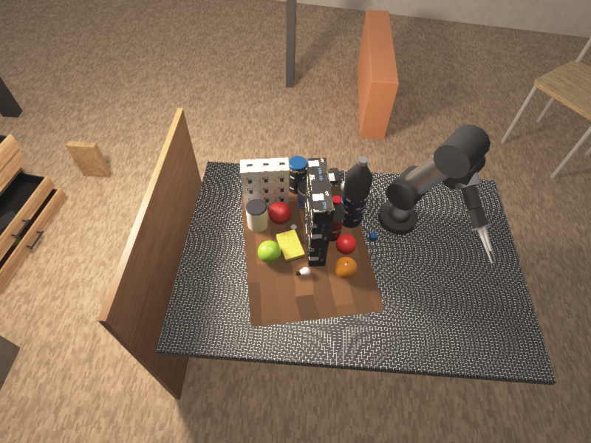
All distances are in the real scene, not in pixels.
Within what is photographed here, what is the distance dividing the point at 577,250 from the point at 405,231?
4.418ft

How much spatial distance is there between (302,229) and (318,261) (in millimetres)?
167

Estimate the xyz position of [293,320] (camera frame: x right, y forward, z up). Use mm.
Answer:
(-6, 1250, -313)

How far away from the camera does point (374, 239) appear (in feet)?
4.680

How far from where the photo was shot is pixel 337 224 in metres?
1.342

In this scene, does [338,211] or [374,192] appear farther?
[374,192]

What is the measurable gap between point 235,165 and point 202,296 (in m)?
0.587

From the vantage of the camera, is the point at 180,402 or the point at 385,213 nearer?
the point at 385,213

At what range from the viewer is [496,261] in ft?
4.579

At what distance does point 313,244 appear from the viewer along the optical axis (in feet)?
4.105

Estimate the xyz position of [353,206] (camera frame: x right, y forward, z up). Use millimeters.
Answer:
(199, 1360, 52)

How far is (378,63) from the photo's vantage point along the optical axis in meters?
2.393

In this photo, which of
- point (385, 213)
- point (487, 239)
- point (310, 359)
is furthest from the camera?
point (385, 213)

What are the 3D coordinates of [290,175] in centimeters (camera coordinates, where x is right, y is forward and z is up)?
(-1.8, 147.3, 17.1)

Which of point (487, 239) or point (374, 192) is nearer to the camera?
point (487, 239)

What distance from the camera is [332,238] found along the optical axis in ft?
4.626

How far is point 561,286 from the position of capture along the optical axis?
2024 millimetres

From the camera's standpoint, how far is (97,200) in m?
2.275

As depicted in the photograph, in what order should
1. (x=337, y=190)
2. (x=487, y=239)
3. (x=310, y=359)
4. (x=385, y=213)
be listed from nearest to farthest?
1. (x=310, y=359)
2. (x=487, y=239)
3. (x=385, y=213)
4. (x=337, y=190)

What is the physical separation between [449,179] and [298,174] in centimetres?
51.9

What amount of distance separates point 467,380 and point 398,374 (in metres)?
0.304

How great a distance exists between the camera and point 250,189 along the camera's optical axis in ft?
4.608

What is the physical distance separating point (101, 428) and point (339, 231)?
49.04 inches
